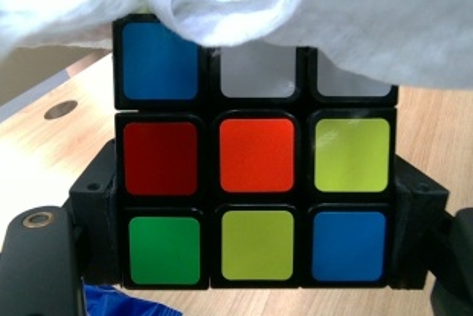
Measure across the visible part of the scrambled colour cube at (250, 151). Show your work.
Real size ≈ 6.2 cm
Opposite edges: (116, 151), (394, 151)
Size in pixels = 394 − 116 = 278 px
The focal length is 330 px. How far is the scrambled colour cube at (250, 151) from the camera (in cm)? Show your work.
Depth = focal length × real size / size in pixels = 330 × 6.2 / 278 = 7.4 cm
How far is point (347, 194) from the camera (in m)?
0.074
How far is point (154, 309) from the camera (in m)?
0.165
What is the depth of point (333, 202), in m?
0.075
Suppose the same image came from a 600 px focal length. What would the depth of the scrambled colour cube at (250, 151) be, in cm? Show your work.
Depth = focal length × real size / size in pixels = 600 × 6.2 / 278 = 13.4 cm
